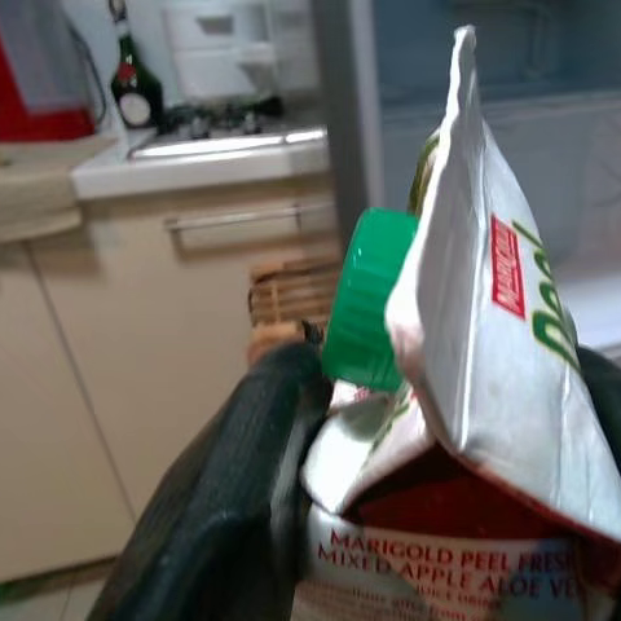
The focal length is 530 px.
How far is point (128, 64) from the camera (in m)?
1.021
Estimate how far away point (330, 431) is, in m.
0.075
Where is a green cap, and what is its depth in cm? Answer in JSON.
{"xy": [356, 356], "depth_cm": 7.9}
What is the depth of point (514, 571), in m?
0.063
